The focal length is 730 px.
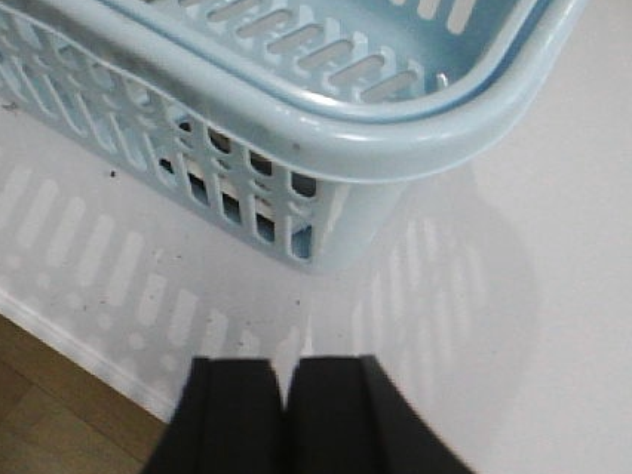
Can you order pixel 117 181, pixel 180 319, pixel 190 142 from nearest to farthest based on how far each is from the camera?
pixel 190 142, pixel 180 319, pixel 117 181

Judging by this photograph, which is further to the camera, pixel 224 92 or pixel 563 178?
pixel 563 178

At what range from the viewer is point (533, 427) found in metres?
0.362

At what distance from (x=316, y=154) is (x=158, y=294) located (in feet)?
0.632

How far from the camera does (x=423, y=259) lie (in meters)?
0.394

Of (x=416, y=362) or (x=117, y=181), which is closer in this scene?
(x=416, y=362)

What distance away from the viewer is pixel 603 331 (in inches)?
15.19

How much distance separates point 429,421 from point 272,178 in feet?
0.500

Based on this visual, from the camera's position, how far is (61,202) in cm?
39.0

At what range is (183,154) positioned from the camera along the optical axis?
324 mm

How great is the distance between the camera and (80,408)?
1204 millimetres

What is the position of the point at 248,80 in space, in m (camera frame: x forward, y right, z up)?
(0.208, -0.019, 0.045)

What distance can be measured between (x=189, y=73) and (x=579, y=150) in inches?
11.49

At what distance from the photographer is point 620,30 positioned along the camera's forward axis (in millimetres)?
473

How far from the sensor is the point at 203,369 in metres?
0.108

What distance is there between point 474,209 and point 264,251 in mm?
120

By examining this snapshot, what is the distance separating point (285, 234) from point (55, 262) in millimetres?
130

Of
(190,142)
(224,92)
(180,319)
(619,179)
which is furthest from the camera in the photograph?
(619,179)

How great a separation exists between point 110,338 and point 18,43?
14.7 cm

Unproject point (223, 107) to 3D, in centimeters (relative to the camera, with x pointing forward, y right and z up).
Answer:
(21.0, -2.7, 3.8)

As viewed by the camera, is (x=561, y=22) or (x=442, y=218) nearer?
(x=561, y=22)

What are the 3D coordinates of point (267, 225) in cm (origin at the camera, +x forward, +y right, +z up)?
(35.5, -2.4, 0.5)

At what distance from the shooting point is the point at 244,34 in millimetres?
440
